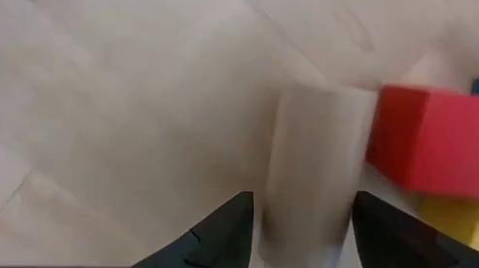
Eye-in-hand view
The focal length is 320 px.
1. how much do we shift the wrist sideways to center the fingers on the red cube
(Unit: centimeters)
Right: 3.8 cm
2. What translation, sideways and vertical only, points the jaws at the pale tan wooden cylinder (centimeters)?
Right: 0.1 cm, then up: 1.8 cm
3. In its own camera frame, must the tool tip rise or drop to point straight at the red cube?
Up
